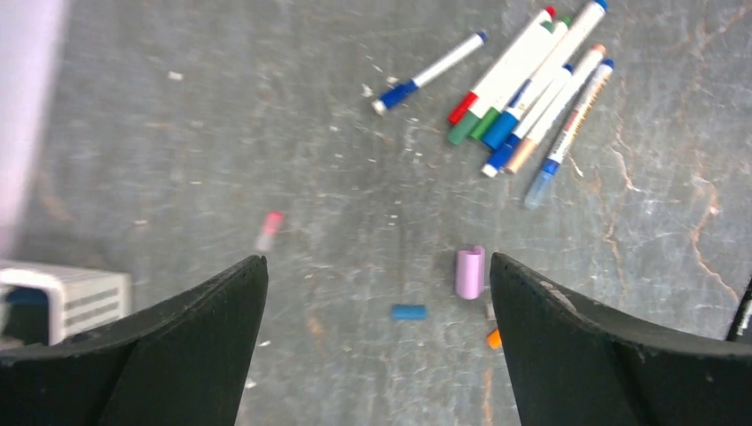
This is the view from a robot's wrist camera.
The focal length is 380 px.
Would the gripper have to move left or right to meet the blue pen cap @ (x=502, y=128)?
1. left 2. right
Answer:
2. right
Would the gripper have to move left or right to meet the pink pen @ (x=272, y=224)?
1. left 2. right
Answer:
1. left
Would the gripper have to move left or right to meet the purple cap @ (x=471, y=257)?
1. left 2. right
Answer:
2. right
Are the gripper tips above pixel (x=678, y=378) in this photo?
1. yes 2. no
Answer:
1. yes
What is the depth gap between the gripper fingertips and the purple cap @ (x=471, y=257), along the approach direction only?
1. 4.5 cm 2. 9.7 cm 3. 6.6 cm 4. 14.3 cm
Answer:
2. 9.7 cm
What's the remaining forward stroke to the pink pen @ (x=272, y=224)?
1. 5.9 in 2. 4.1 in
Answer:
1. 5.9 in
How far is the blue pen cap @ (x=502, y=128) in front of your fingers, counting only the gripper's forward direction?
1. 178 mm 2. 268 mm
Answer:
1. 178 mm
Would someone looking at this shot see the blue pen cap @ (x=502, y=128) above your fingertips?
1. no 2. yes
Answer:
2. yes
